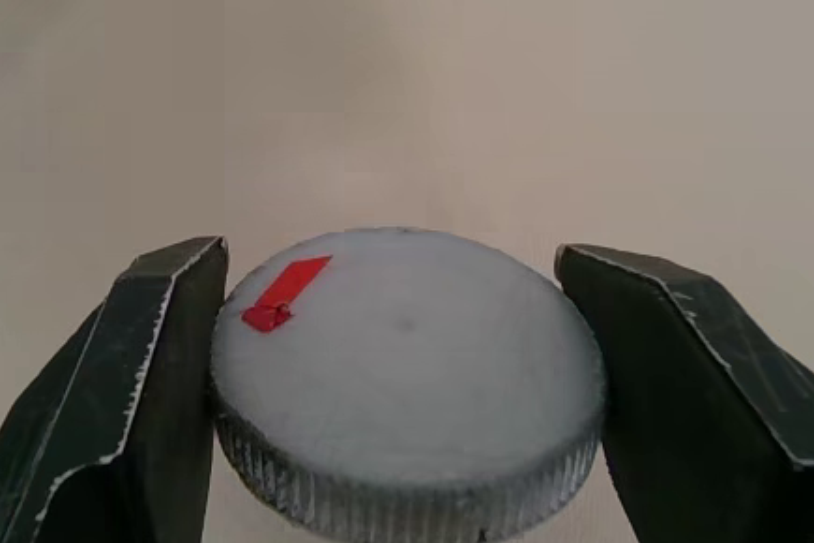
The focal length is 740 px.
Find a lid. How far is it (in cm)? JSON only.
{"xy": [405, 381], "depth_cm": 7.8}
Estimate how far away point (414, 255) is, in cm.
9.6
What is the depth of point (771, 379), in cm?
6.3
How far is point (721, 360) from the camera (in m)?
0.065
